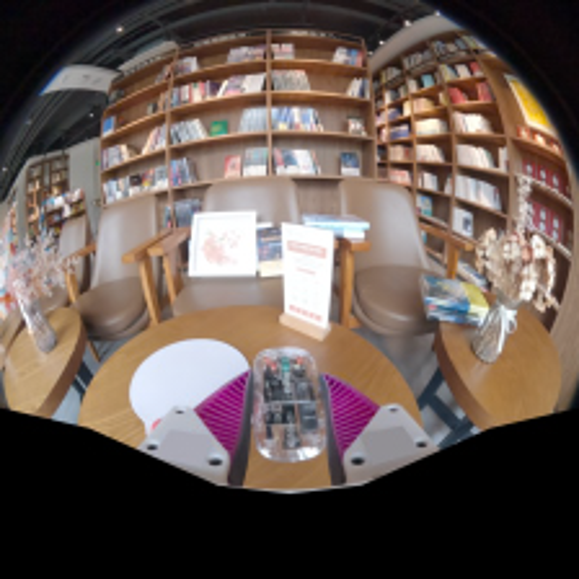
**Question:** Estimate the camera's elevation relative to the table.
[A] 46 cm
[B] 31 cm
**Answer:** B

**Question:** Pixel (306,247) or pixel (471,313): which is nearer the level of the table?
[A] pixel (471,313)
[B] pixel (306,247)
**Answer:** A

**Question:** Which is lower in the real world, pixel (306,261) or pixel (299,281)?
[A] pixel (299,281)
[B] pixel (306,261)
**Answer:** A

